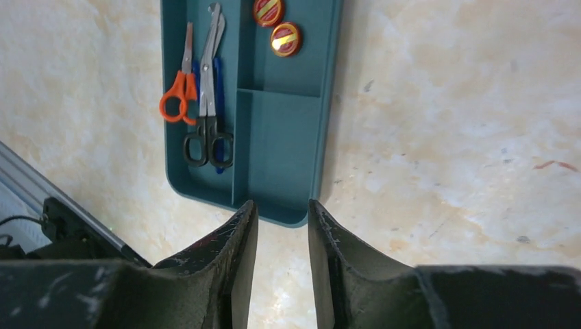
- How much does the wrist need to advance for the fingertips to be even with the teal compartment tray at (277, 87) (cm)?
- 13.4 cm
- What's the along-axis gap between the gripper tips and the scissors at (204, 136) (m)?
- 0.118 m
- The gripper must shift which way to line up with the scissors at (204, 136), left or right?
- Left
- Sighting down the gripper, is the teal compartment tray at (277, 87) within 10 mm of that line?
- No
